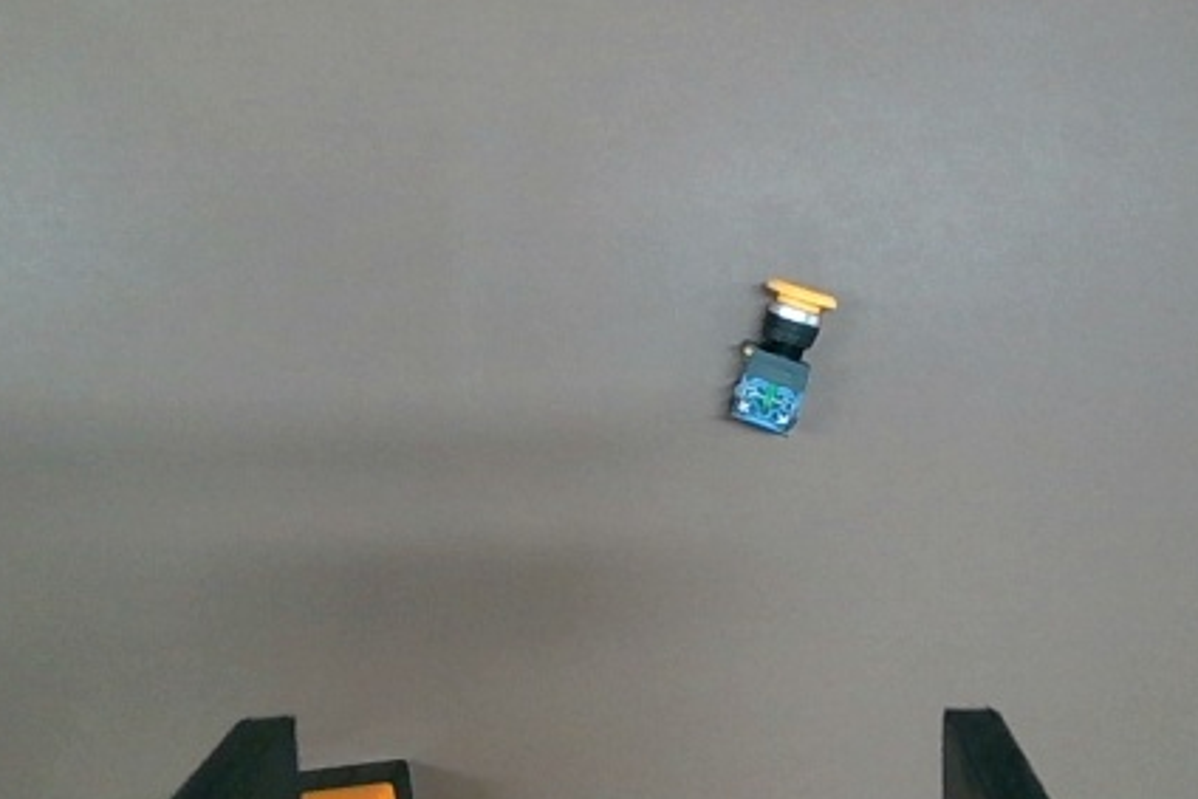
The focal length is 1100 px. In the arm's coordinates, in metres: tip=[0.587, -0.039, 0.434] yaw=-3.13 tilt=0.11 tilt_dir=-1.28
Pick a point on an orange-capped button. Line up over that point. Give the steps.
Orange-capped button: pixel (778, 362)
Going straight down, the gripper lands at: (690, 432)
Error right in the image ≈ 0.047 m
Error up in the image ≈ 0.039 m
Image right, in the arm's axes = (cos(yaw), sin(yaw)) = (cos(-3.13), sin(-3.13)) = (-1.000, -0.012)
Image up, in the arm's axes = (-sin(yaw), cos(yaw)) = (0.012, -1.000)
Move = error right × image right + error up × image up = 0.047 × (-1.000, -0.012) + 0.039 × (0.012, -1.000) = (-0.047, -0.040) m
Target = tip + move = (0.587, -0.039) + (-0.047, -0.040) = (0.540, -0.079) m
Distance to move = √((-0.047)² + (-0.040)²) = 0.062 m
Lined up already (within 0.02 m)? 0.062 ≥ 0.02, so no
